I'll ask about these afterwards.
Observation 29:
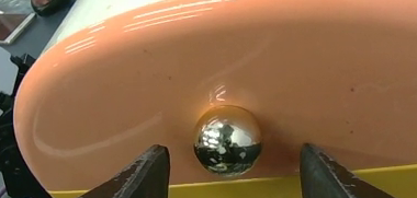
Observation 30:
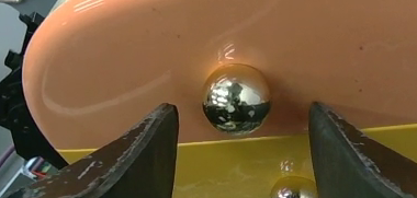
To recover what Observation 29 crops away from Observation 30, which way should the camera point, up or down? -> Down
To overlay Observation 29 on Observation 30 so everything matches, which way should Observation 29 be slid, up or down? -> Up
